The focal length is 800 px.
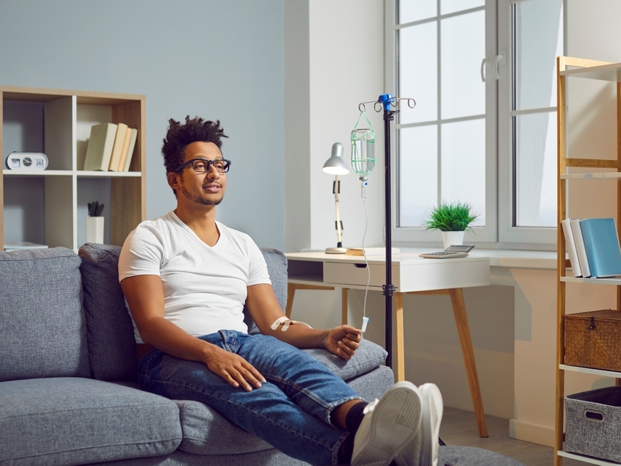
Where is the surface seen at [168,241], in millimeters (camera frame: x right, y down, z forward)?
(-432, 27, 2419)

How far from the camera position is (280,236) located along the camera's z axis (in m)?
4.26

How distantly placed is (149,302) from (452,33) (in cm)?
243

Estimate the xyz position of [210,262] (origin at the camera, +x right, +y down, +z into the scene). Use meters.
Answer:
(-0.31, 0.09, 2.47)

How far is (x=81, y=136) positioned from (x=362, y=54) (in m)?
1.57

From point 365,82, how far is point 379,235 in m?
0.83

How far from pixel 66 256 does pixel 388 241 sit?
1.06 metres

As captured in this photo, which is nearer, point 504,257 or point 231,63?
point 504,257

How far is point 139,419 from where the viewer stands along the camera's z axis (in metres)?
1.98

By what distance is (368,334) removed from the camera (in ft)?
13.7

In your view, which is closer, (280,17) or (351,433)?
(351,433)

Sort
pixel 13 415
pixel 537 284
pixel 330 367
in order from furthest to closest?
pixel 537 284 → pixel 330 367 → pixel 13 415

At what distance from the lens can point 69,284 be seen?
2.42 m

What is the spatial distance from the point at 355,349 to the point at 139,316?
2.07 ft

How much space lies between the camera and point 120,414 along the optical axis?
1974 millimetres

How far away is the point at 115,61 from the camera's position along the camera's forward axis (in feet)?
12.2

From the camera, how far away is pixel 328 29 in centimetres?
413

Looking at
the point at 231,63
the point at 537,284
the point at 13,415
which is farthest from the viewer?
the point at 231,63

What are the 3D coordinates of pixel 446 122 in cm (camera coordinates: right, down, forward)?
(69, -56, 404)

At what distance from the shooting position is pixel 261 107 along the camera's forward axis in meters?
4.18

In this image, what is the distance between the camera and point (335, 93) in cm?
416

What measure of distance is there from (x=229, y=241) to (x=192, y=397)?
616 mm

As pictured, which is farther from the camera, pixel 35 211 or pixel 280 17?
pixel 280 17
